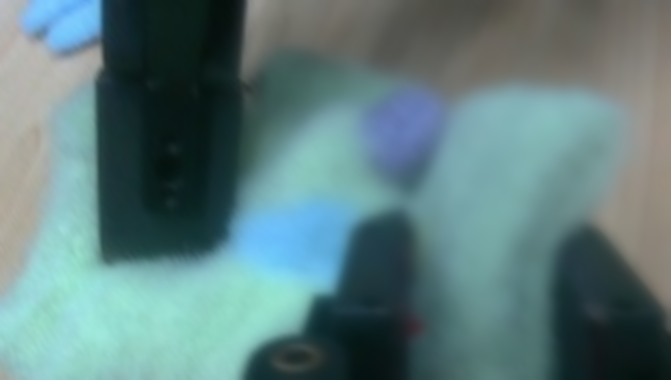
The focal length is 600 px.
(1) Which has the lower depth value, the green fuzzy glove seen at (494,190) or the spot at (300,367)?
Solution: spot at (300,367)
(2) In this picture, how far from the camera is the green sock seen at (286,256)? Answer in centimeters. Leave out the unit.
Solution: 10.2
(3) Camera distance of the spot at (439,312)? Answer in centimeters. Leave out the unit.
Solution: 8.6
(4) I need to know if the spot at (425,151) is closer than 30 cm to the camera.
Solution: Yep
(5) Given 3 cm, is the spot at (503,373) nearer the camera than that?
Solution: Nope
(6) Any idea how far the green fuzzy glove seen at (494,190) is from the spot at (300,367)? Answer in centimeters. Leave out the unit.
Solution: 4.0
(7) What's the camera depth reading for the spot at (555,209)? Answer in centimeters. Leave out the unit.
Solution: 8.7
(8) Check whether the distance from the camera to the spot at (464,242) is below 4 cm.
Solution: Nope
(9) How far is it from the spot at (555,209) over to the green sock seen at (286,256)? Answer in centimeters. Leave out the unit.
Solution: 4.4
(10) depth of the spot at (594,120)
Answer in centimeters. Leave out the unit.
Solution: 8.9
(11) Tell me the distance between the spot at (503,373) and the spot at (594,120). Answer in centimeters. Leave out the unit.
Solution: 4.1
